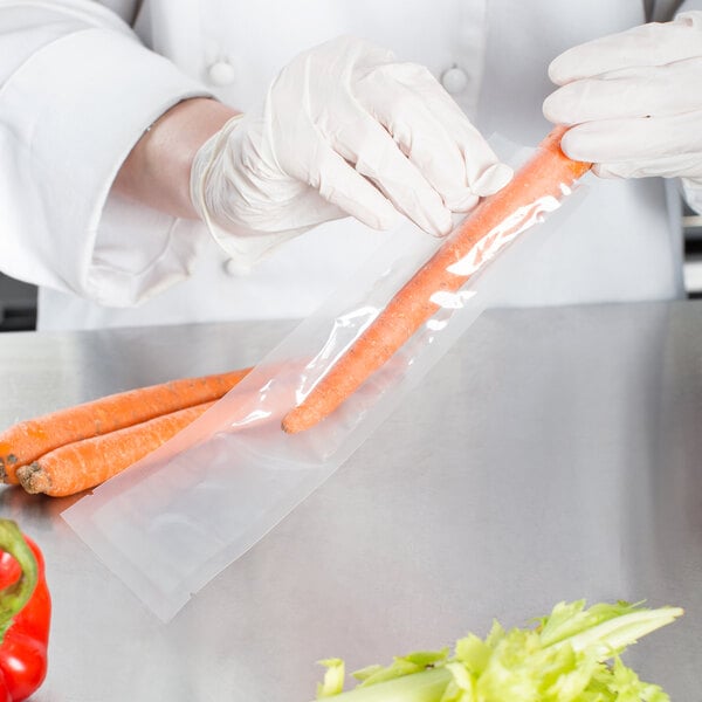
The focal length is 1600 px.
Input: Depth of the vacuum packaging bag seen at 316,397 from the viewer?
Output: Maybe 0.760 m.
Input: For the log: distance between the spot at pixel 97,40 and the vacuum packaging bag seen at 316,397?
Output: About 0.279 m, straight-line.
Input: In this image, is the white latex glove seen at 341,152 over 0.6 m away from the camera? Yes or no?
Output: Yes.
Input: Please report the distance between the lens and the spot at pixel 97,40.
Output: Roughly 0.910 m from the viewpoint.
Input: How long would a straight line from the white latex glove seen at 341,152 to the spot at pixel 23,385 be?
Output: Looks like 0.238 m.
